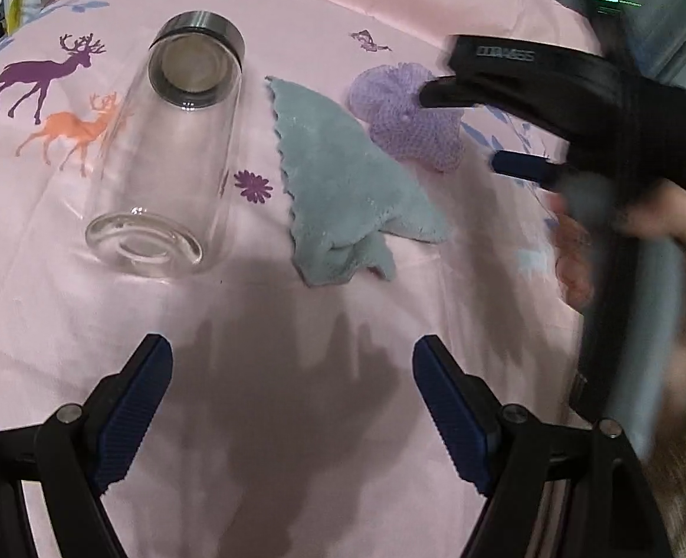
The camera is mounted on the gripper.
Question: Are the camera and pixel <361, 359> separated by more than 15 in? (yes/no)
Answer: No.

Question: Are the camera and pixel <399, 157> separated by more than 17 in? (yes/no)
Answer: No.

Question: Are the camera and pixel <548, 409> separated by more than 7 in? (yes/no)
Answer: Yes.

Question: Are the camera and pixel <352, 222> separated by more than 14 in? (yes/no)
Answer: No.

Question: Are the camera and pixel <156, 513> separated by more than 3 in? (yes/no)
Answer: Yes.

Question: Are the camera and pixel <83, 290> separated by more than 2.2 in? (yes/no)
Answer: Yes.

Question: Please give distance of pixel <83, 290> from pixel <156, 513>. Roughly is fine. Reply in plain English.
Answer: Pixel <83, 290> and pixel <156, 513> are 4 in apart.

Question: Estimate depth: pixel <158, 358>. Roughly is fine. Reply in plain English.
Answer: Seen from the camera, pixel <158, 358> lies at a depth of 4 in.

